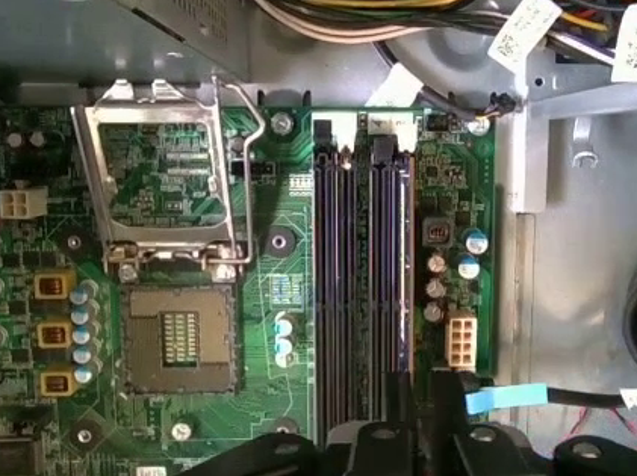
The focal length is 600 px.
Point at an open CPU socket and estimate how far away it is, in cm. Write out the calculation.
Location: (179, 342)
Opposite edges: (125, 339), (235, 337)
Size in the image = sqrt((235 - 125)^2 + (339 - 337)^2) = 110 px
Actual size ≈ 4.1 cm
Distance = focal length * actual size / size in the image = 600 * 4.1 / 110 = 22.4 cm
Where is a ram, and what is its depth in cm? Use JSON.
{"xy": [386, 280], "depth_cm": 21.9}
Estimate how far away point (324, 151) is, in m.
0.207
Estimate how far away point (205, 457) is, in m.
0.230
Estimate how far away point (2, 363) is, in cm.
22.1
